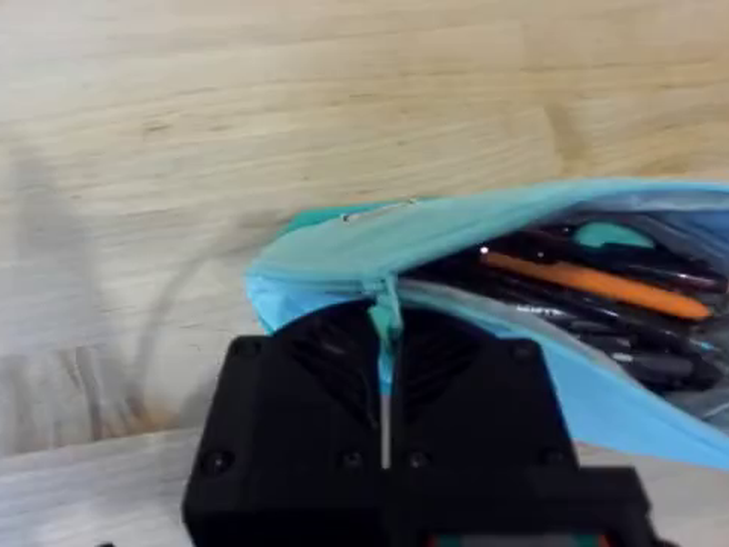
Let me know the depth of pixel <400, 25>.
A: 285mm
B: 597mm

A

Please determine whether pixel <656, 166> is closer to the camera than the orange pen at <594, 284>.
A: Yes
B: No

B

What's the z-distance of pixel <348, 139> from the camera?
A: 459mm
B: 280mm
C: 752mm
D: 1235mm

B

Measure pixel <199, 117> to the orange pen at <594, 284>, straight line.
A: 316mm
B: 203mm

B

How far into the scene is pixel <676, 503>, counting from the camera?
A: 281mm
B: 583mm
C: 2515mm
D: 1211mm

A

